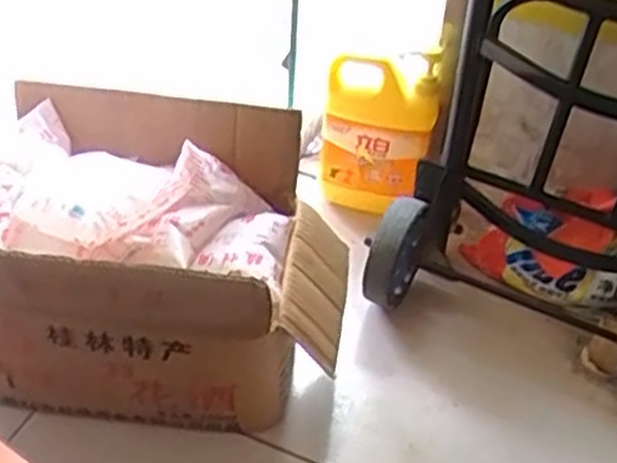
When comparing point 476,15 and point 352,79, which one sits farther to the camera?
point 352,79

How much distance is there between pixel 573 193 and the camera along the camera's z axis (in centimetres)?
100.1

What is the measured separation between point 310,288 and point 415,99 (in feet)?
1.164

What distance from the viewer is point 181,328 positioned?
721 mm

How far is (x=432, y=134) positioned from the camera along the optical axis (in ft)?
3.453

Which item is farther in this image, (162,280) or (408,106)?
(408,106)

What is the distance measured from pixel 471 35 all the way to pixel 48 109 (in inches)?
18.20

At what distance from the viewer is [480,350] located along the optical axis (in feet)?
3.190

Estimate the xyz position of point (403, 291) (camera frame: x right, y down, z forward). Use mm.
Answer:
(121, 76, 1013)

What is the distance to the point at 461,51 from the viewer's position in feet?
2.973

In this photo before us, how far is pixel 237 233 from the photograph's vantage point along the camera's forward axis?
2.627 ft

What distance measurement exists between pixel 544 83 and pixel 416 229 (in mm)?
277

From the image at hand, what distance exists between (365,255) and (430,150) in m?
0.184

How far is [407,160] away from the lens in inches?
41.71

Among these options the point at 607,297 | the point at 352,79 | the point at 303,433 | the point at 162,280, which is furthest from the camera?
the point at 352,79

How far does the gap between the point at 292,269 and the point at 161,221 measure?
0.461ft

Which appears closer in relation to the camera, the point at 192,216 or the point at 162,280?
the point at 162,280

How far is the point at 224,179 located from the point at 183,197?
0.184 feet

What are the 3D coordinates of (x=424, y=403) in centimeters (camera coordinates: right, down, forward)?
(12.8, 19.1, 88.6)

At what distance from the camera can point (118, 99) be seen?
88.0 centimetres

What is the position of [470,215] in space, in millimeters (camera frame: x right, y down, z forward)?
(212, -22, 1046)

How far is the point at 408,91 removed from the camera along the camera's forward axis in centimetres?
104.9

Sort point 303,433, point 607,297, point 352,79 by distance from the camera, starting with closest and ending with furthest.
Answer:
point 303,433, point 607,297, point 352,79
